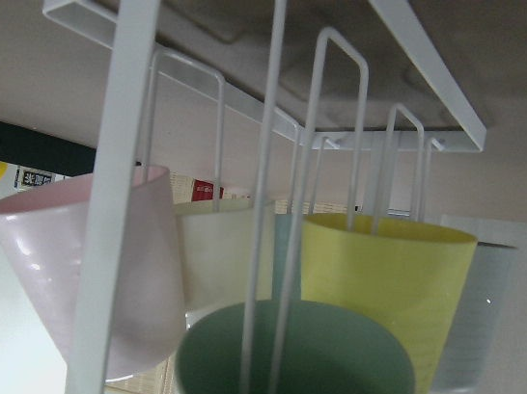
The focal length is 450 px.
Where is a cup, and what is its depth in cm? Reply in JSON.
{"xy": [346, 371], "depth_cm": 17.5}
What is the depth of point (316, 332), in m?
0.182
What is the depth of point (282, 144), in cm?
43.3
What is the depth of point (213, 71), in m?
0.231
